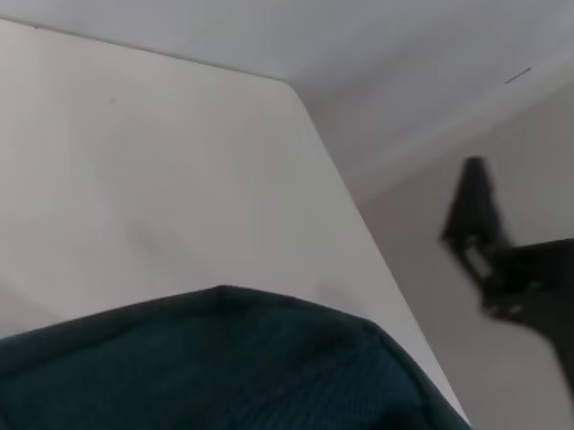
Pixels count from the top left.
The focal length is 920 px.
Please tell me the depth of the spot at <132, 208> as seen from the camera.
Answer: 21.7 in
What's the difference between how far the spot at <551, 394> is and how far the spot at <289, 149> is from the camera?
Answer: 29.6 in
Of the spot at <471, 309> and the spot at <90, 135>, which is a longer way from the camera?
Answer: the spot at <471, 309>
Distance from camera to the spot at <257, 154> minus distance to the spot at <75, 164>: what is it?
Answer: 8.5 in
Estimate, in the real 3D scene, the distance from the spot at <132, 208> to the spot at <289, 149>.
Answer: 10.5 in
